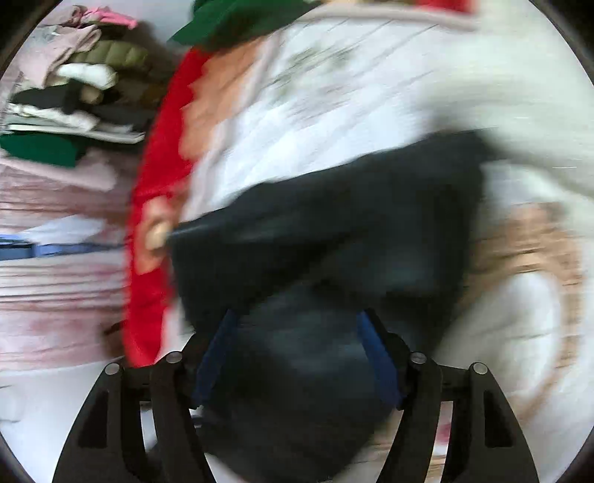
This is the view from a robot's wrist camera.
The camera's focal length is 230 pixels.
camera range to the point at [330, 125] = 208 mm
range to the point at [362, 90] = 188 mm
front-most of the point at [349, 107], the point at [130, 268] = the point at [349, 107]
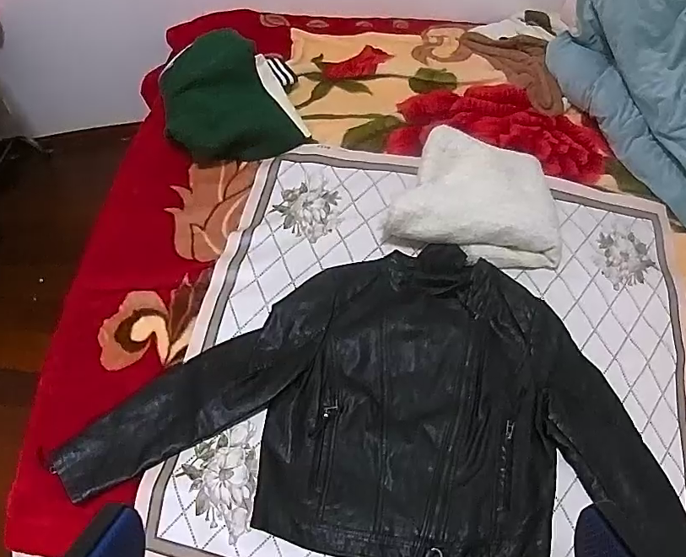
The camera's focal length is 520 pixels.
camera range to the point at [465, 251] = 836 mm
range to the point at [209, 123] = 997 mm
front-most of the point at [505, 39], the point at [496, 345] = the point at [496, 345]
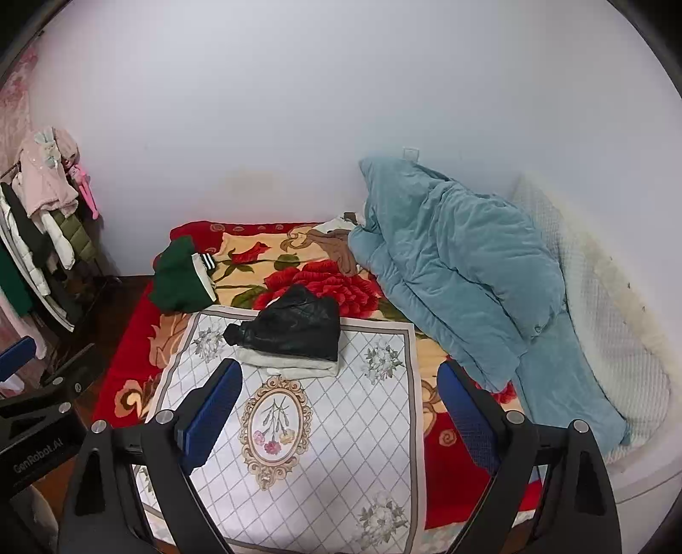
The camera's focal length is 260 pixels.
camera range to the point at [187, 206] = 1310 mm
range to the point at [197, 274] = 974 mm
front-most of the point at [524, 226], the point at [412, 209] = the point at [524, 226]
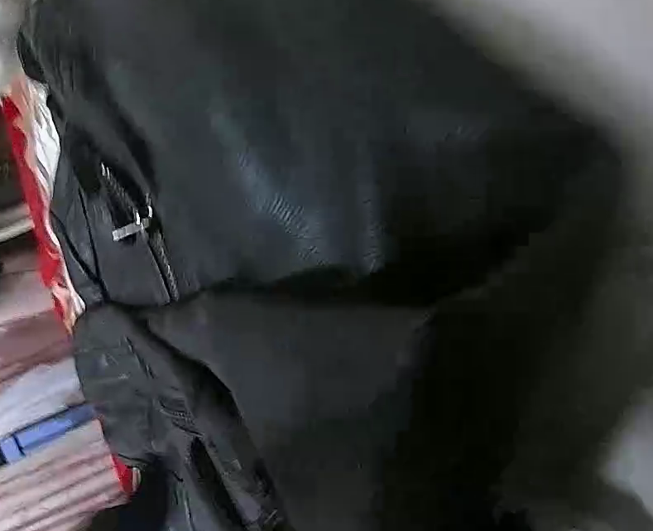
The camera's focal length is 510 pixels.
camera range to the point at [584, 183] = 72 mm
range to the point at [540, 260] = 71 mm
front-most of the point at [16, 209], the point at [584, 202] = the point at [584, 202]
